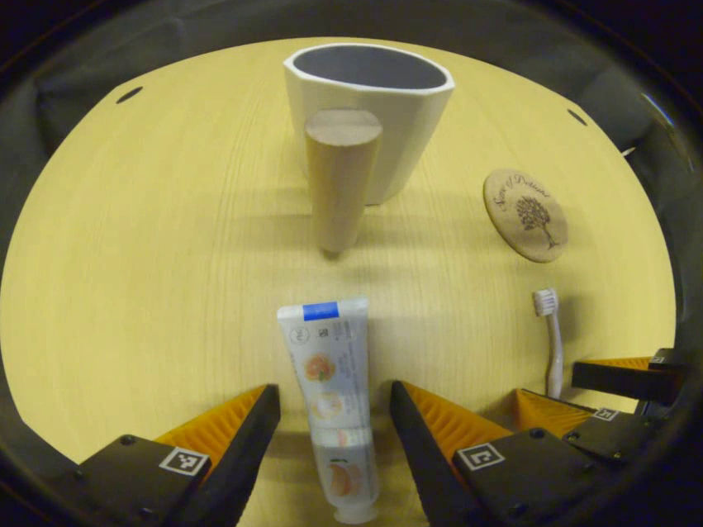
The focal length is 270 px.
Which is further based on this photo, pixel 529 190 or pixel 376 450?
pixel 529 190

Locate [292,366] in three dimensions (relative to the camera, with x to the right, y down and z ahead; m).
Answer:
(-0.033, 0.068, 0.138)

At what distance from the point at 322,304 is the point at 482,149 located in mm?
230

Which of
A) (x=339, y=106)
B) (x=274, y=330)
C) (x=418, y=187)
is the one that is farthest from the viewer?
(x=418, y=187)

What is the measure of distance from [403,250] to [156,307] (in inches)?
7.05

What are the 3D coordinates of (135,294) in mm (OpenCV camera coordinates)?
(-161, 24, 145)

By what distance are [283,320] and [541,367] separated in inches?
7.89

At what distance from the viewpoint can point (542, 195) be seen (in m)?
0.205

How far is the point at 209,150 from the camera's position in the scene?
0.191 metres

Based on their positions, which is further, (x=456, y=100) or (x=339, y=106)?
(x=456, y=100)

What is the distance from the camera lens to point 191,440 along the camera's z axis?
0.219 ft

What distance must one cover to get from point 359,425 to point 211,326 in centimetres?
11.4

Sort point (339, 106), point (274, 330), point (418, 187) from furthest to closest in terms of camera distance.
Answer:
point (418, 187)
point (274, 330)
point (339, 106)

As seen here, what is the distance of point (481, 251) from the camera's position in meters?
0.179

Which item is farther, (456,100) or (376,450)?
(456,100)

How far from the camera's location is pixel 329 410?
12.3cm

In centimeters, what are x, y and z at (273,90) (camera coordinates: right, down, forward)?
(-8.2, -22.6, 22.6)

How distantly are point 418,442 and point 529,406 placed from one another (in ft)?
0.319

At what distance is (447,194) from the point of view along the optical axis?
19.3 cm

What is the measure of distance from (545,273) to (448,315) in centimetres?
10.8

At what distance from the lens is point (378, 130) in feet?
0.241

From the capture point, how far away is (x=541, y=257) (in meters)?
0.181

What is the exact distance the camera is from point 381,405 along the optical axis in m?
0.139
